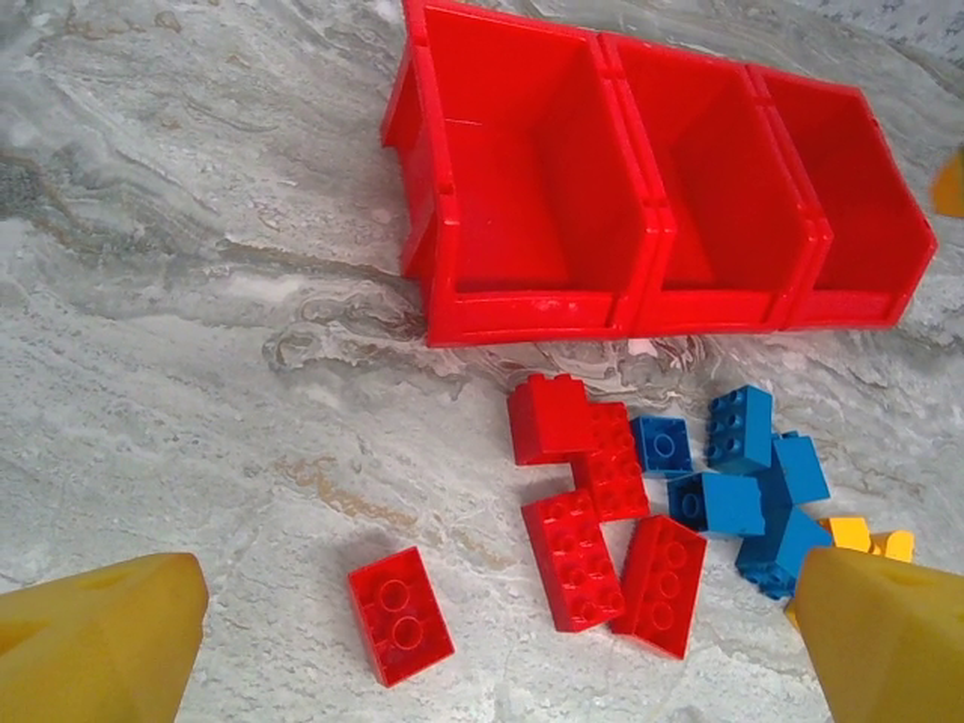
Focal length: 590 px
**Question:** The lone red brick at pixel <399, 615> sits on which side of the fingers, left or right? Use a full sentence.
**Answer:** With respect to the fingers, the lone red brick at pixel <399, 615> is located on the left.

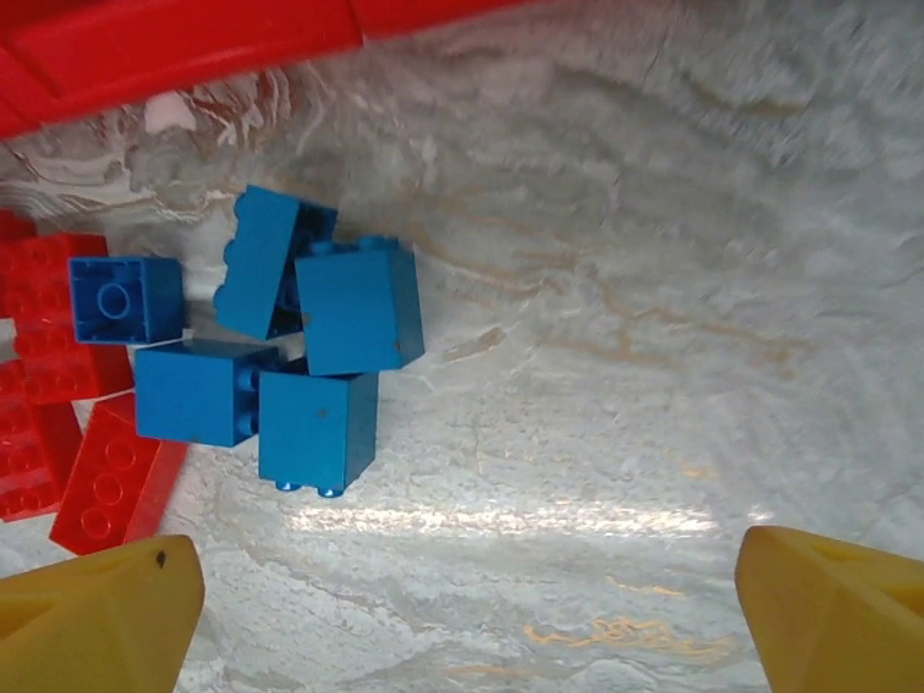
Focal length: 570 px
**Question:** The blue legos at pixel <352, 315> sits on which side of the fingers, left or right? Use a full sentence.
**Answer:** With respect to the fingers, the blue legos at pixel <352, 315> is located on the left.

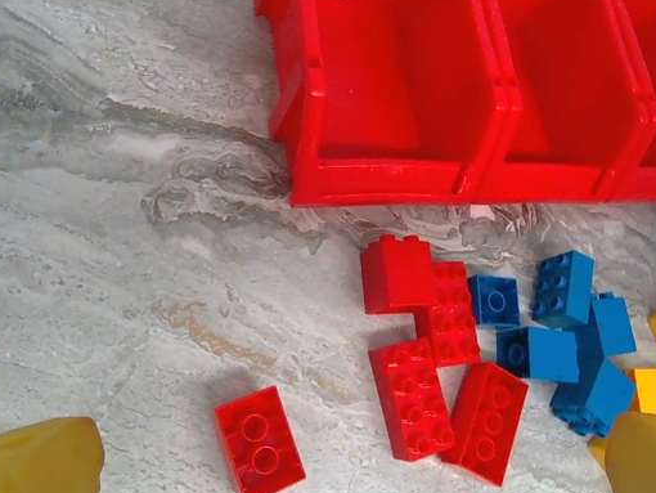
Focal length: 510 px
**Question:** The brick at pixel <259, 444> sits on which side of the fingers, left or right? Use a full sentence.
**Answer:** With respect to the fingers, the brick at pixel <259, 444> is located on the left.

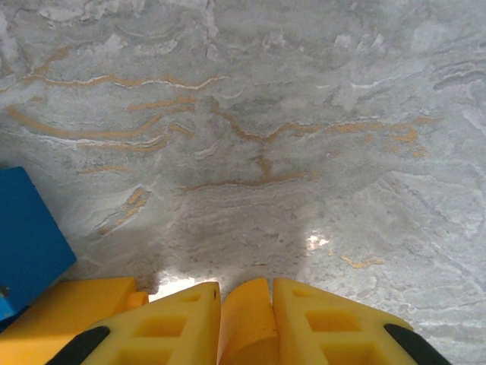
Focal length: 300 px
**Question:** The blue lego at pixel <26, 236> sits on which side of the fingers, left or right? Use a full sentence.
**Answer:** With respect to the fingers, the blue lego at pixel <26, 236> is located on the left.

